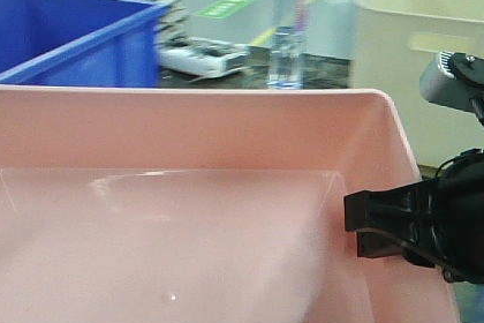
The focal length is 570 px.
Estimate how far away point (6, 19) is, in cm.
113.6
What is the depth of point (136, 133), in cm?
43.8
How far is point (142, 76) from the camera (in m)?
1.028
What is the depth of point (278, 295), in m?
0.419
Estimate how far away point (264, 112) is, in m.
0.424
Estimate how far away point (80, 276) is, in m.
0.419
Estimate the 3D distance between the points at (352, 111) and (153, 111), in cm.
14.9
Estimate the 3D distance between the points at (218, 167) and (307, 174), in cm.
7.6
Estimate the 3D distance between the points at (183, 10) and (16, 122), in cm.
98.0
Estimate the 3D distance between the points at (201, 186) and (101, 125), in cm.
10.0
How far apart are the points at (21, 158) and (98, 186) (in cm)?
6.6
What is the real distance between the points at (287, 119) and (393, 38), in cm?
43.0
